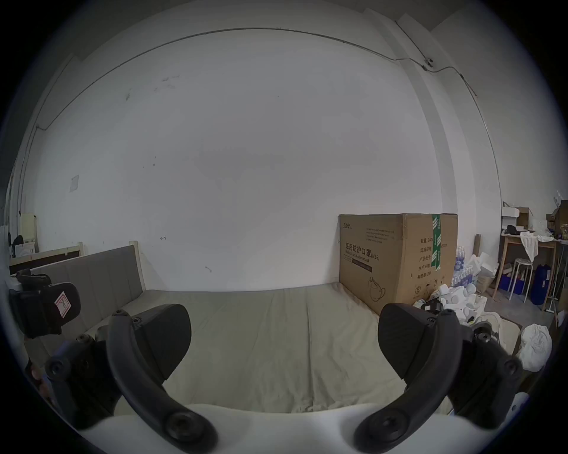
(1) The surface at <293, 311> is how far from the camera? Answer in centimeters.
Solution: ~80.0 cm
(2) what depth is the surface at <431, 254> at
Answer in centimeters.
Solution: ~58.7 cm
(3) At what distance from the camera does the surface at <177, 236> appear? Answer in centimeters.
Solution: ~100.1 cm
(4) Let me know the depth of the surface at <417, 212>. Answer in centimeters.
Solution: ~125.2 cm
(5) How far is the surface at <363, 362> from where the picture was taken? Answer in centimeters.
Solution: ~39.9 cm
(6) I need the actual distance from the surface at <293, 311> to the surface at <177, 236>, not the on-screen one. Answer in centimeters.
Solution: ~89.0 cm
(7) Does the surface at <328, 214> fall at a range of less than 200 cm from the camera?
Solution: yes
